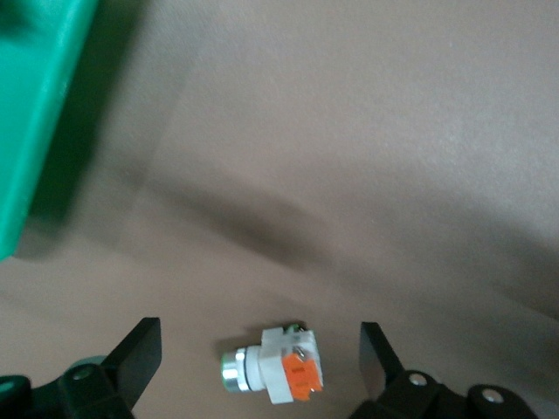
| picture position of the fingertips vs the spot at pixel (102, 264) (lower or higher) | lower |
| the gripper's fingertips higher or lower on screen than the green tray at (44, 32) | lower |
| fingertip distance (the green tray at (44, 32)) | 194 mm |
